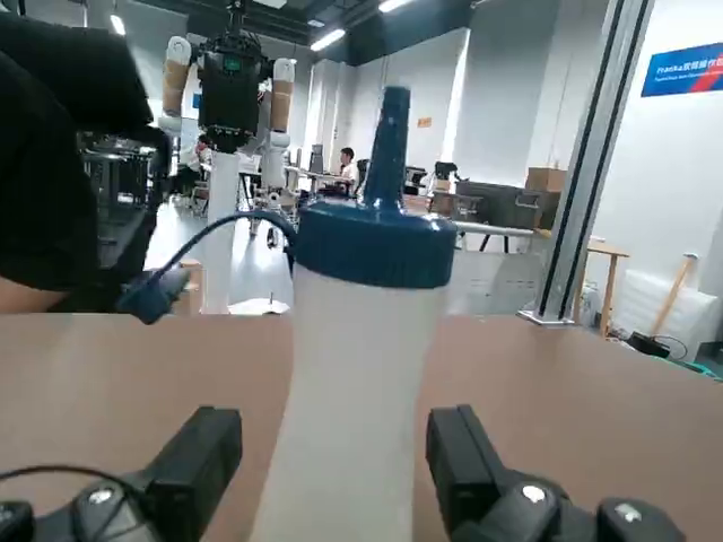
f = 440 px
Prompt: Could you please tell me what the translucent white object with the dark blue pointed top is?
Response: A squeeze bottle

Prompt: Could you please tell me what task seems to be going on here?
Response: A robot gripper handling a squeeze bottle

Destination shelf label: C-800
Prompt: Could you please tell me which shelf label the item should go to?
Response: The item should go to the shelf labelled C-800.

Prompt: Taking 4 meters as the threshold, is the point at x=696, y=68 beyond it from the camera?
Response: Nope

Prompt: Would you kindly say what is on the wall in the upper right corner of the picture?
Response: A blue and red sign

